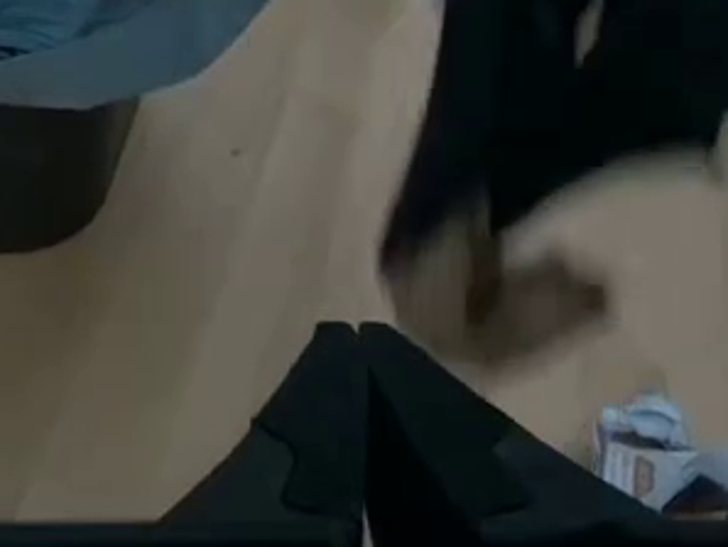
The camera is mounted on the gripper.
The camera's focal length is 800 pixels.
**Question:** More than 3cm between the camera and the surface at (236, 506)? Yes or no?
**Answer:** yes

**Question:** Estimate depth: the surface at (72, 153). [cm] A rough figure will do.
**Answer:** 29cm

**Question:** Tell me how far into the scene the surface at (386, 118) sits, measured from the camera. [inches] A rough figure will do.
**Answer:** 18in

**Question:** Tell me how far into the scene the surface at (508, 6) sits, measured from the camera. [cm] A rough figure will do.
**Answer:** 16cm

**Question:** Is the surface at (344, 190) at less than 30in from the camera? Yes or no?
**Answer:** yes

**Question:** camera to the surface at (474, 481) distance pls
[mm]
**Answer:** 67mm

